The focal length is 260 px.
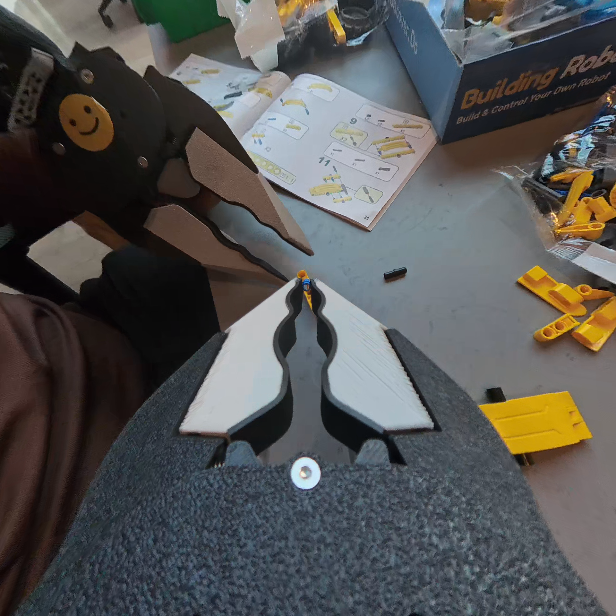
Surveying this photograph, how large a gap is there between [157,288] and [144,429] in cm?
34.6

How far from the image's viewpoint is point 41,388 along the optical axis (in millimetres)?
212

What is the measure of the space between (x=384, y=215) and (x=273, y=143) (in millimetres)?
134

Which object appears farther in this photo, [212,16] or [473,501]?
[212,16]

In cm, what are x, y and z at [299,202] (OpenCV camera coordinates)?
(-0.8, -9.6, 23.6)

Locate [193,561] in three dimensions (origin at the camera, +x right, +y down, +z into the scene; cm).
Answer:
(-1.8, 4.0, 4.1)

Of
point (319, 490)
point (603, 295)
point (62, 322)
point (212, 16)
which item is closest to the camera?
point (319, 490)

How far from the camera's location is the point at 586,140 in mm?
179

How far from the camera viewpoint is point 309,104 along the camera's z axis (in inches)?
10.23

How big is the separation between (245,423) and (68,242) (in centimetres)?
177.5

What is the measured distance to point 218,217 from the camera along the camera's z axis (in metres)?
0.249

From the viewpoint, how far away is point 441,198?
20.8 centimetres

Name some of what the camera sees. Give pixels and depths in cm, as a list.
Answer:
- grey table [433, 266]: 19.0 cm
- blue box [500, 83]: 18.3 cm
- yellow panel [533, 423]: 13.5 cm
- open instruction booklet [333, 150]: 24.4 cm

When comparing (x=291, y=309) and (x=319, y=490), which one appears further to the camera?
(x=291, y=309)

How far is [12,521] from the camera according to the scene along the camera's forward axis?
176 millimetres

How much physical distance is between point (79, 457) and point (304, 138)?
0.348m

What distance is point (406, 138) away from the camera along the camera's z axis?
23.4 centimetres

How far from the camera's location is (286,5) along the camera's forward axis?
262 millimetres
